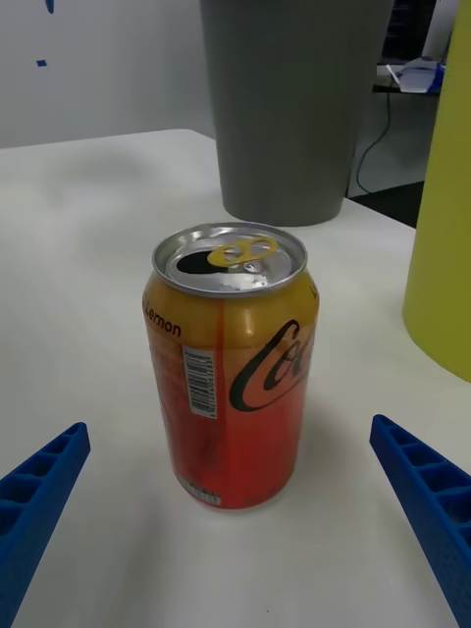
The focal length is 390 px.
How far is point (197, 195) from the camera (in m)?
0.57
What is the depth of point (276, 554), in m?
0.17
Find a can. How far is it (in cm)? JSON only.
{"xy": [231, 332], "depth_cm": 12.1}
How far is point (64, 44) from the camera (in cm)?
135.3
